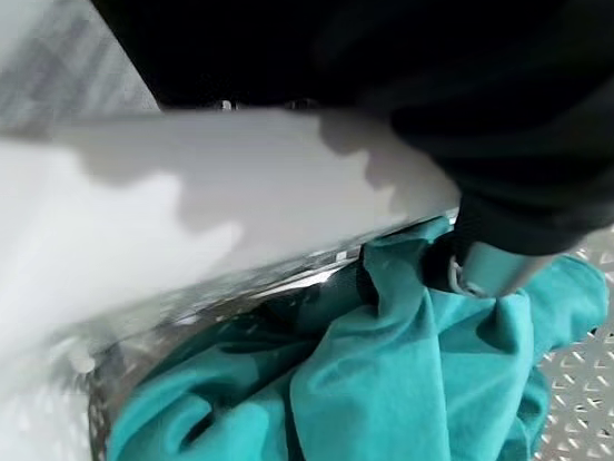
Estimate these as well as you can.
Which sits in front relative to the camera, the spot at pixel (367, 249) or the spot at pixel (277, 123)? -> spot at pixel (277, 123)
Estimate the camera's range to the spot at pixel (373, 229). Give it in cm. -> 8.1
Checking: how far is the spot at pixel (217, 163) from my camera right now? Give it in cm. -> 6.2
Depth comparison between the spot at pixel (31, 302) and the spot at pixel (485, 412): which is farther? -> spot at pixel (485, 412)
Give an estimate of the distance between the spot at pixel (51, 443) and the spot at pixel (217, 163). Give it in cm. -> 9.9
depth of the spot at pixel (51, 443)
Give it in cm. -> 9.7
